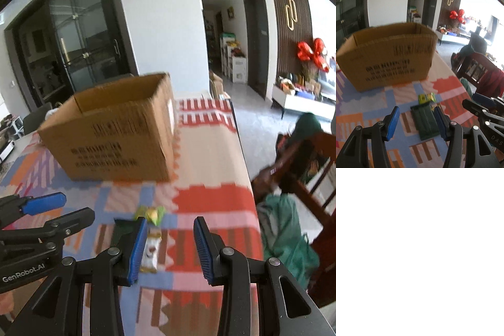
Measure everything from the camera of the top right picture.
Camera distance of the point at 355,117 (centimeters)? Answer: 15.3 cm
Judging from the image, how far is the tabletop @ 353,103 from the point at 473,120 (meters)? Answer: 0.377 m
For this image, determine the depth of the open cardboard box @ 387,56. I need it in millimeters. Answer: 142 mm
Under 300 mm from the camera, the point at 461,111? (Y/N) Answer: Y
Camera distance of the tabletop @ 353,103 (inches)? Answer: 6.9 in
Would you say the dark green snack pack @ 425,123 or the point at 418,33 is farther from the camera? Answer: The point at 418,33
